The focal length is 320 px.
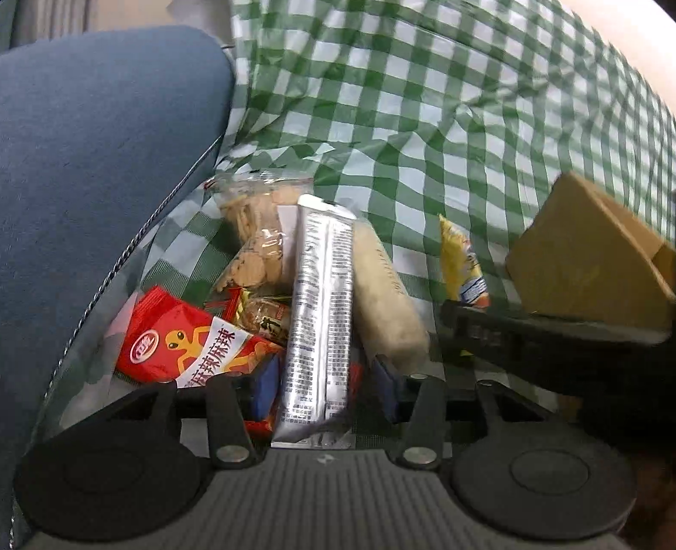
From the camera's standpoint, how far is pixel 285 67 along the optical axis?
12.88 inches

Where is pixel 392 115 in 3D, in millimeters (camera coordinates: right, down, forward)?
(80, -232, 416)

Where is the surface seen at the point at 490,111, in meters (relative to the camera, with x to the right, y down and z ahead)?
(0.239, -0.256, 0.410)

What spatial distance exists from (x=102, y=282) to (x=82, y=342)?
0.039 meters

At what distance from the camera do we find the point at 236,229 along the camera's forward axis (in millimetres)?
209

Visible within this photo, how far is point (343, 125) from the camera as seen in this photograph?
41.4 centimetres

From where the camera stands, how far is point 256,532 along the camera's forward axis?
38 millimetres

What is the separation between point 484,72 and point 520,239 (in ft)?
0.978

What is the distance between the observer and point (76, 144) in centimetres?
9.9

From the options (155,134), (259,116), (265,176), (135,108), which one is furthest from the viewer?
(259,116)

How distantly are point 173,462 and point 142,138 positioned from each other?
0.184m

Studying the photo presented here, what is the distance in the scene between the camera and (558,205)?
0.828ft

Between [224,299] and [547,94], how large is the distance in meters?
0.593

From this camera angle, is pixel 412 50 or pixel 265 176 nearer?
pixel 265 176

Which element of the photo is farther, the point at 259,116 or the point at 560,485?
the point at 259,116

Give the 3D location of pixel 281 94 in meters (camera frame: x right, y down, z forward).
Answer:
(-0.069, -0.226, 0.349)

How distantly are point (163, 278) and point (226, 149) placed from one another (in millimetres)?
211

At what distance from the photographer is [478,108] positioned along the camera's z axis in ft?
1.345

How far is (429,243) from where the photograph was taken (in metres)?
0.312

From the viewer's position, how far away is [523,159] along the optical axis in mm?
411

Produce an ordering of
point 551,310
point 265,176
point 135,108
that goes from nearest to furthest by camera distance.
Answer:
point 135,108 < point 265,176 < point 551,310

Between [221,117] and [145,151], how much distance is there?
161mm

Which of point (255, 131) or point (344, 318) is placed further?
point (255, 131)
